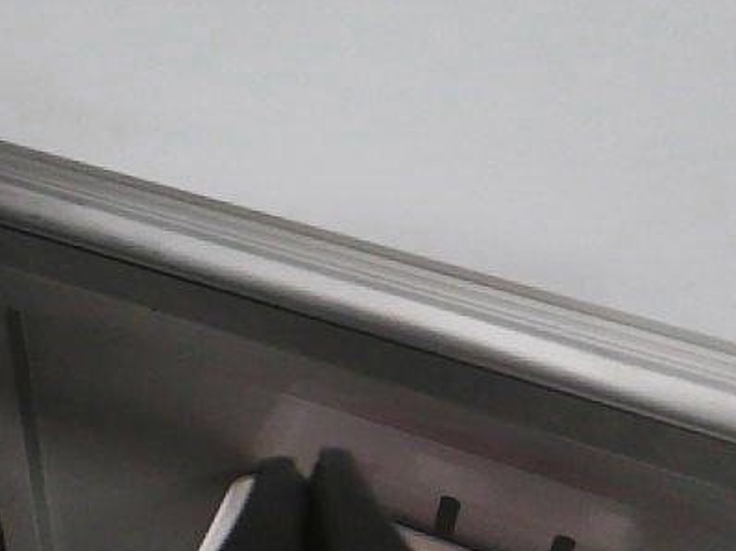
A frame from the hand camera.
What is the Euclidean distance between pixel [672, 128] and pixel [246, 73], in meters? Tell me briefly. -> Looks like 0.107 m.
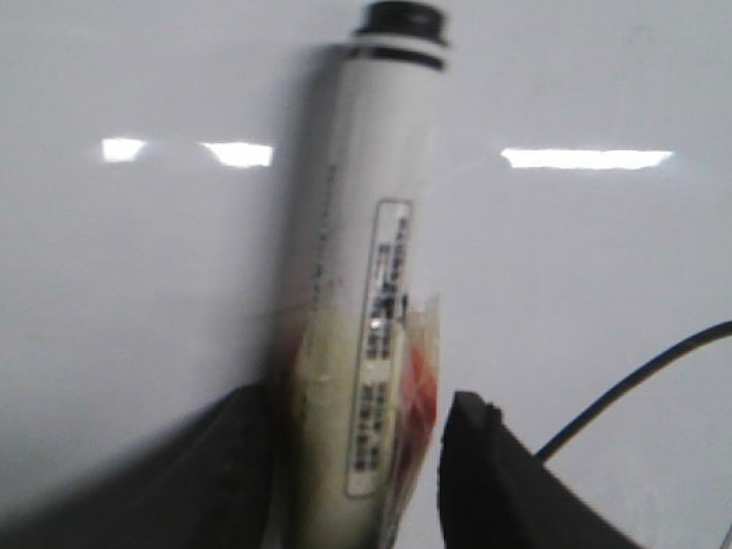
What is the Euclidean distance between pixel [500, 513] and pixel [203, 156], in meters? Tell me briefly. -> Looks like 0.062 m.
